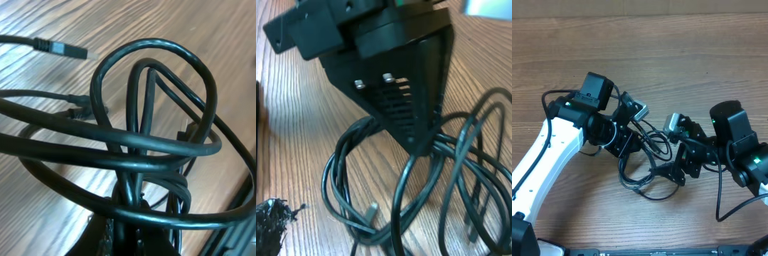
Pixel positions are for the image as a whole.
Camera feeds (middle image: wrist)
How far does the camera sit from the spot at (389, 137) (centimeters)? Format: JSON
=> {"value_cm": 33.7}
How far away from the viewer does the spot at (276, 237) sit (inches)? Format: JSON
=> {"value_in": 3.5}
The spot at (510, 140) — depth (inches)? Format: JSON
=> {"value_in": 11.3}
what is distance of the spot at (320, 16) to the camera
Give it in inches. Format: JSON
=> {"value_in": 3.4}
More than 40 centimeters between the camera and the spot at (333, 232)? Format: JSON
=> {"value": false}
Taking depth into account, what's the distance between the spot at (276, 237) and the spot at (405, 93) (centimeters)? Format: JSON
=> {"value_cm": 8.8}
